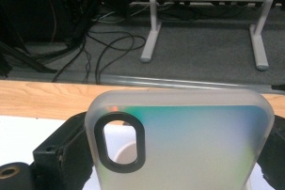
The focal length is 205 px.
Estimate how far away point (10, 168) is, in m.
0.063
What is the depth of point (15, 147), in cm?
27.6
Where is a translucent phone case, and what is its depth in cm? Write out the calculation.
Pixel: (176, 159)
Edges: (92, 157), (258, 157)
Size in the image = 258 - 92 = 166 px
Real size: about 6.4 cm
Distance from the camera = focal length * real size / size in the image = 205 * 6.4 / 166 = 7.9 cm
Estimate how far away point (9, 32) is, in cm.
119.2
